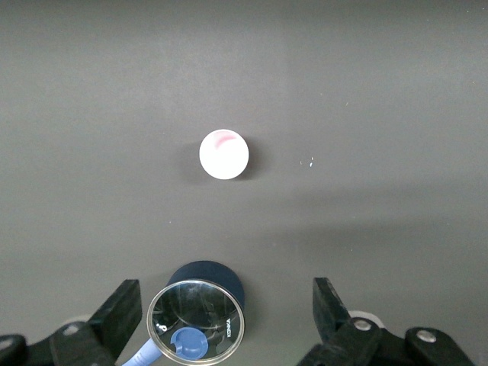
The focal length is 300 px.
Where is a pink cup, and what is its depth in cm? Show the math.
Location: (223, 155)
Opposite edges: (224, 129), (224, 179)
Size in the image = 179 - 129 = 50 px
Physical size ≈ 8.4 cm
Depth = focal length * physical size / size in the image = 300 * 8.4 / 50 = 50.4 cm
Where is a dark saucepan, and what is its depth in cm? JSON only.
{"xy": [199, 320], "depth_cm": 53.2}
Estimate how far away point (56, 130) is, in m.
0.539
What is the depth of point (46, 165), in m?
0.553
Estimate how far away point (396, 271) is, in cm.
56.4
